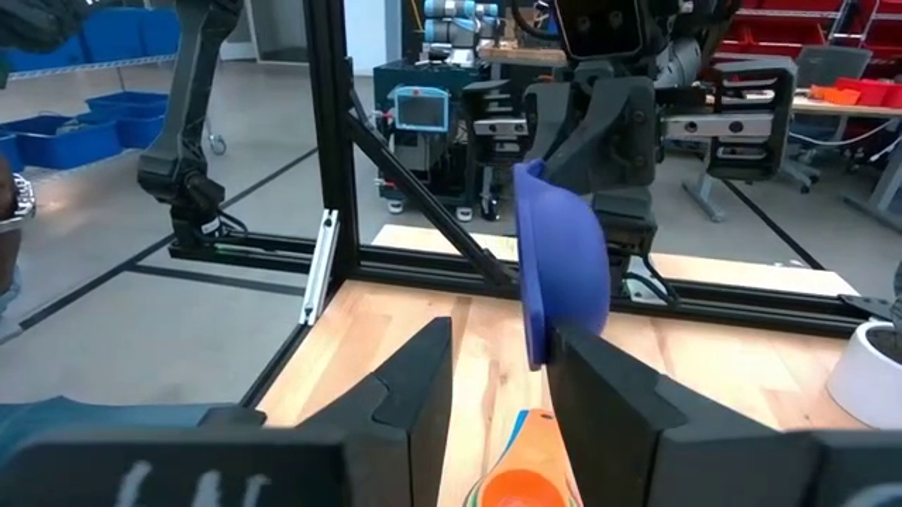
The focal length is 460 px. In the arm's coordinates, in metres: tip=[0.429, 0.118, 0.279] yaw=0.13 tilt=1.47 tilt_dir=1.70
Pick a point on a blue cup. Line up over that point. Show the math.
Blue cup: at (565, 261)
Where the gripper would land: below the image
Gap right in the image ≈ 0.018 m
Gap up in the image ≈ 0.013 m
Image right, in the arm's axes = (cos(yaw), sin(yaw)) = (cos(0.13), sin(0.13)) = (0.992, 0.130)
Image up, in the arm's axes = (-sin(yaw), cos(yaw)) = (-0.130, 0.992)
Move = gap right × image right + gap up × image up = 0.018 × (0.992, 0.130) + 0.013 × (-0.130, 0.992) = (0.016, 0.015) m
Goal = tip + move = (0.429, 0.118) + (0.016, 0.015) = (0.445, 0.133) m
Distance to move = √(0.016² + 0.015²) = 0.022 m
Lined up to begin with (within 0.02 m)? 0.022 ≥ 0.02, so no
